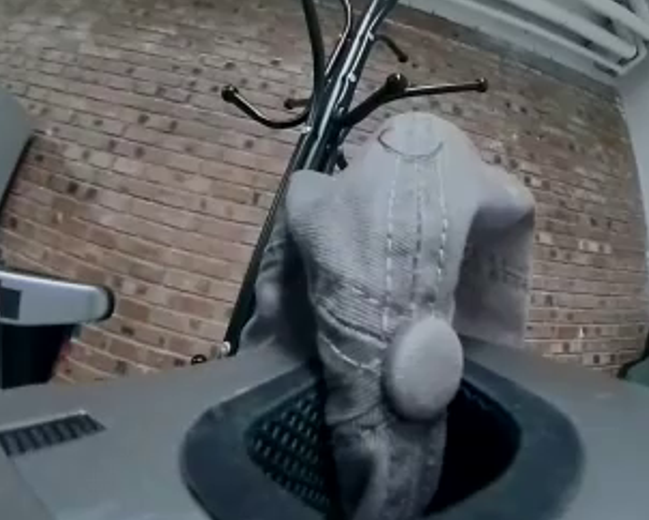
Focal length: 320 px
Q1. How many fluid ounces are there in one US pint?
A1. There are 16 US fluid ounces in one US pint.

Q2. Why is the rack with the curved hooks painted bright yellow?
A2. The rack isn't yellow; it is black.

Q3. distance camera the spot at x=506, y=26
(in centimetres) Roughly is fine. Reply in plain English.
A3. The spot at x=506, y=26 sits about 113 cm away.

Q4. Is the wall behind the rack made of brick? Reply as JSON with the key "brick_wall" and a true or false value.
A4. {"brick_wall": true}

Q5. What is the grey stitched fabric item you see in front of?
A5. A black rack with curved hooks

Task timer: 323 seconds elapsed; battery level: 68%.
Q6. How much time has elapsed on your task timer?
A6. 323 seconds

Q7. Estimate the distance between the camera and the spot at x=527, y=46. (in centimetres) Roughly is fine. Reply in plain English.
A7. Close to 118 cm.

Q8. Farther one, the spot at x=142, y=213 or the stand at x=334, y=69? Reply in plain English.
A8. The spot at x=142, y=213 is the farther one.

